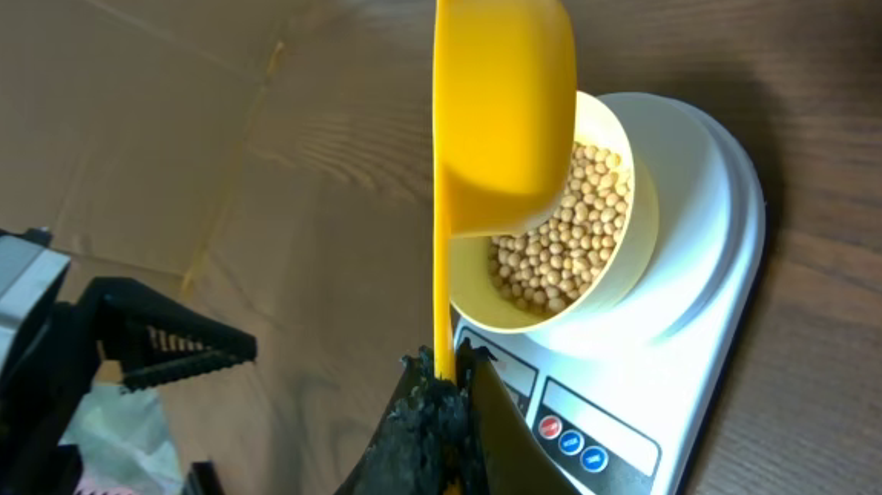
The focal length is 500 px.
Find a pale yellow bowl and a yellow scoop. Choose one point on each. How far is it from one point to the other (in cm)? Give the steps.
Pale yellow bowl: at (485, 307), depth ~ 24.9 cm
Yellow scoop: at (505, 43), depth ~ 10.2 cm
Difference in the image plane ~ 8.1 cm
Depth difference = 24.9 - 10.2 = 14.7 cm
Total distance = sqrt(difference in the image plane**2 + depth difference**2) = sqrt(8.1**2 + 14.7**2) = 16.8 cm
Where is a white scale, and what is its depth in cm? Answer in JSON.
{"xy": [611, 374], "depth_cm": 23.8}
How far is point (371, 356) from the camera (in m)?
0.424
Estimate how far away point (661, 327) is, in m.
0.216
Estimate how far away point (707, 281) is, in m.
0.207
